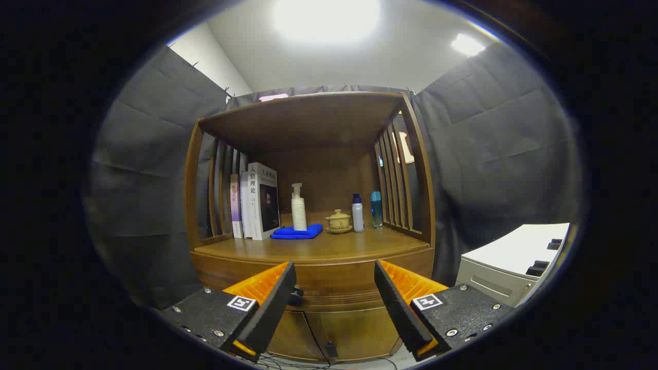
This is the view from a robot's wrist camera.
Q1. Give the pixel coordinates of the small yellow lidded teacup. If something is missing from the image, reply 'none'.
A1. (338, 221)

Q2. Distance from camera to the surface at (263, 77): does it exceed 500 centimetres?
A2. no

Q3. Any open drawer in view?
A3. no

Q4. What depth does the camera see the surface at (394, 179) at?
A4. 48.0 centimetres

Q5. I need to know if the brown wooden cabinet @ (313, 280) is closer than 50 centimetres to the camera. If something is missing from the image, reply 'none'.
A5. yes

